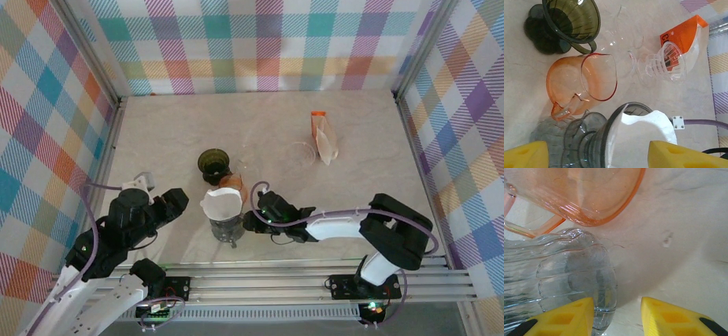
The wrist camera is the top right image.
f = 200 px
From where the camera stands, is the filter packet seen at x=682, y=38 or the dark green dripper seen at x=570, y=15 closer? The dark green dripper sits closer.
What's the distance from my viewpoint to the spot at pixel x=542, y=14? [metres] Maybe 0.331 metres.
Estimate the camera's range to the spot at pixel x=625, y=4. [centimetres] Its depth is about 54.4 centimetres.
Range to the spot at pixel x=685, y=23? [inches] Estimated at 22.5 inches.
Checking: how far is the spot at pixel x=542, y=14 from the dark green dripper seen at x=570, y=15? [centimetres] About 4.7 centimetres, straight-line.
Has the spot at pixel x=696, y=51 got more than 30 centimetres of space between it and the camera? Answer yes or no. Yes
